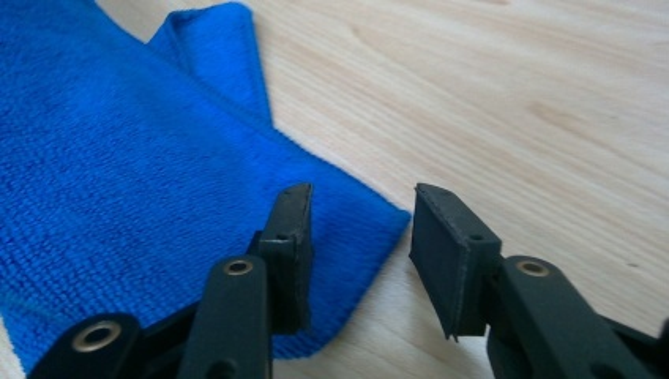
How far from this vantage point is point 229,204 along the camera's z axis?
121mm

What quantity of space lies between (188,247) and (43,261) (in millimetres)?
40

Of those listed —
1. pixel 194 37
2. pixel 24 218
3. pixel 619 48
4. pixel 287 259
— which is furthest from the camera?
pixel 194 37

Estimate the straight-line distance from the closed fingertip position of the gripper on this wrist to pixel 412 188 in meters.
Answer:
0.028

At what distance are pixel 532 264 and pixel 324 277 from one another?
0.053 meters

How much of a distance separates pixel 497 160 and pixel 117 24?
0.217 meters

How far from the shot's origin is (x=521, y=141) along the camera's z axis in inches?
5.22

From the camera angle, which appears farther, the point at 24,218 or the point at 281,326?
the point at 24,218

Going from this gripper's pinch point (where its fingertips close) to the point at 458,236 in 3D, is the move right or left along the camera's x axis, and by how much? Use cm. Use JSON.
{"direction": "right", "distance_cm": 1.8}

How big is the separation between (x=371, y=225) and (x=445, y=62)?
93 mm

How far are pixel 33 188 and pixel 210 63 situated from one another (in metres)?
0.091

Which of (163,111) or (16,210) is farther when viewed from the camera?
(163,111)

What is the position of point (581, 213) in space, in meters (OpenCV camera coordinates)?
(0.086, 0.009, 0.118)

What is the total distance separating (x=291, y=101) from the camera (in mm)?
156

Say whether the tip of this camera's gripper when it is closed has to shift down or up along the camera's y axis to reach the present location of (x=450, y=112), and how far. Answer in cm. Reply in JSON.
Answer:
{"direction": "up", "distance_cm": 3.8}

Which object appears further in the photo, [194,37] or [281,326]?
[194,37]

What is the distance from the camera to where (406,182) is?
13.1 centimetres

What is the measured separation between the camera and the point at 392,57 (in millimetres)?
160

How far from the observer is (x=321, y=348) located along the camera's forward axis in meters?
0.106

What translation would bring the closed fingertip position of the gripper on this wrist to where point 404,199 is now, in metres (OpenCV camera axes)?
(0.017, -0.003, 0.015)

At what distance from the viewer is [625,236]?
113 millimetres

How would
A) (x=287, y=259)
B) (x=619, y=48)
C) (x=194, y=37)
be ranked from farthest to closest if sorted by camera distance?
(x=194, y=37) > (x=619, y=48) > (x=287, y=259)

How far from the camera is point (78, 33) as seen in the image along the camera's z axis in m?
0.175

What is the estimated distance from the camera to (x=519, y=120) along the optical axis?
137mm

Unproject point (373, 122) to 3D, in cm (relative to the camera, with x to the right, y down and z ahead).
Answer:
(1.7, -2.8, 14.5)

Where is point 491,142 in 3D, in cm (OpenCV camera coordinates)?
(6.2, -1.8, 13.4)
